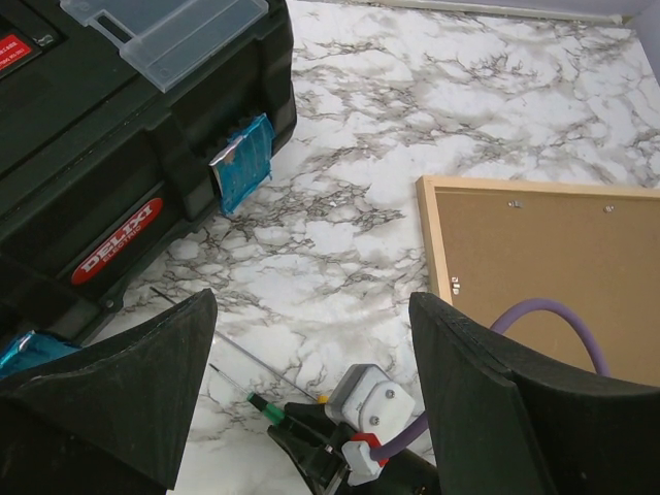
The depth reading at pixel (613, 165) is 624 millimeters.
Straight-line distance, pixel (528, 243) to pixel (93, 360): 538 millimeters.
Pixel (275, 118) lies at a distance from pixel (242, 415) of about 279 millimeters.
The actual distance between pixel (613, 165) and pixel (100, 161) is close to 700 millimeters.
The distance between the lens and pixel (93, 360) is 84 millimeters.
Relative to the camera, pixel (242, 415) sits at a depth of 393 millimeters.
